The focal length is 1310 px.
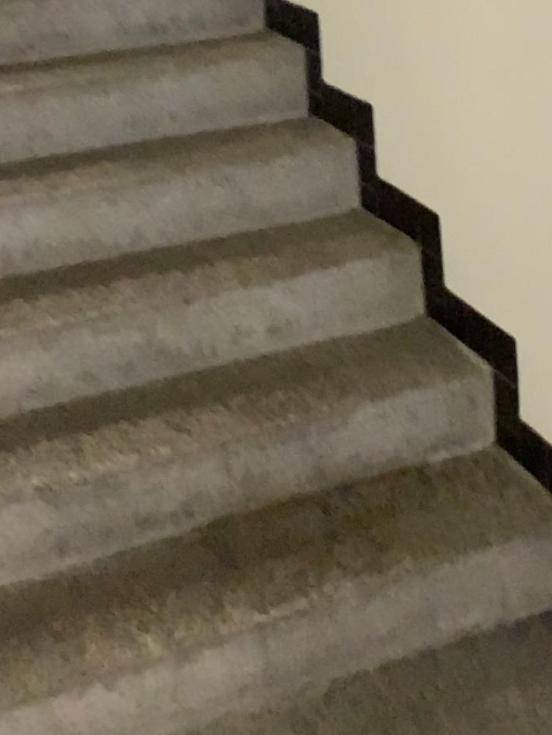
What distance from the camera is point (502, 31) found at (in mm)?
2146

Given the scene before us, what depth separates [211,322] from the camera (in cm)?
261

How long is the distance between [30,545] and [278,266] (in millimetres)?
782

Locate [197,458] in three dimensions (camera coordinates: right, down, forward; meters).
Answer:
(-0.14, 0.16, 2.38)

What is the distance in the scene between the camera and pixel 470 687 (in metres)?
2.18

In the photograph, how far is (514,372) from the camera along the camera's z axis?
7.98 feet

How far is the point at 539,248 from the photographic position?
2210mm

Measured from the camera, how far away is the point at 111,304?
263 cm

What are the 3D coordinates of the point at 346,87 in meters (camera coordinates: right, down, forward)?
(0.16, -0.62, 2.86)

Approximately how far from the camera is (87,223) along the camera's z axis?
9.04 ft

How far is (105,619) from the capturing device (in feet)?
7.18

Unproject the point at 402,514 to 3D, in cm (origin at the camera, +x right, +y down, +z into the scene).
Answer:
(23, 26, 240)

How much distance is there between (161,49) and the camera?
3.20 meters
